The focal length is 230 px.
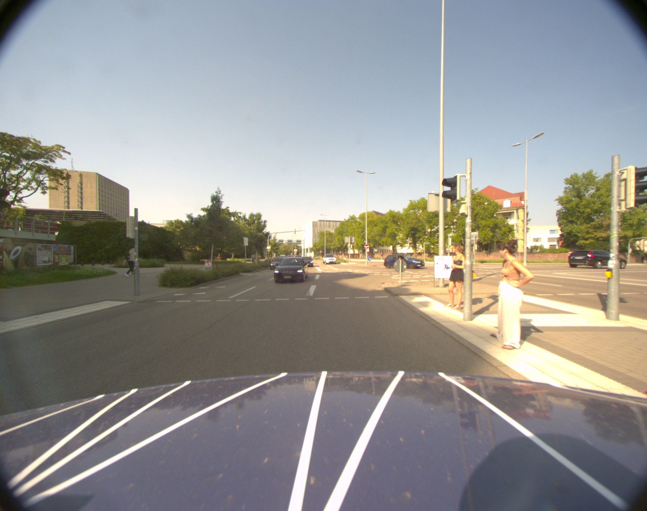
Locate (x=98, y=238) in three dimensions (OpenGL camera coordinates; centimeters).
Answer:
(-2997, 255, -3005)

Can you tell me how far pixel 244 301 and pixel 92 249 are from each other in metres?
34.6

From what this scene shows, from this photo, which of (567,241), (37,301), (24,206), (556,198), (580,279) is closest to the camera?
(37,301)

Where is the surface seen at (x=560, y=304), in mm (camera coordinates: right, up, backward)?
(7169, -1416, -6920)

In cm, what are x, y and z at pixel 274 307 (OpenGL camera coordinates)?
(-164, -160, -744)

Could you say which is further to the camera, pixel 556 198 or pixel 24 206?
pixel 556 198

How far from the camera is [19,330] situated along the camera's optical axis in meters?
5.40

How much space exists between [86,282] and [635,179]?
2115 centimetres

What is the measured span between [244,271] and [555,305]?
20351 mm

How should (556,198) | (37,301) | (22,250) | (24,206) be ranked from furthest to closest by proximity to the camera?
(556,198) → (24,206) → (22,250) → (37,301)

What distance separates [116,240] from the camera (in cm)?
3059

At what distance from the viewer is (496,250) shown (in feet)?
223

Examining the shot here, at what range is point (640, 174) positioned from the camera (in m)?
4.31

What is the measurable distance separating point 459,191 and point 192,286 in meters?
12.6

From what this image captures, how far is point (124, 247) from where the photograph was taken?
30471mm

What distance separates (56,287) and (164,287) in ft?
15.6

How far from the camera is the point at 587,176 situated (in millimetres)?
56254

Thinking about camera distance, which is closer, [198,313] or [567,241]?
[198,313]

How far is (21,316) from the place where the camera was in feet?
21.1

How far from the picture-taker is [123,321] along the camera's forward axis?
6136 mm

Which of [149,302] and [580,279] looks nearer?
[149,302]

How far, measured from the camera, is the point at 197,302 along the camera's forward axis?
8496mm

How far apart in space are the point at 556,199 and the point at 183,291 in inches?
3458
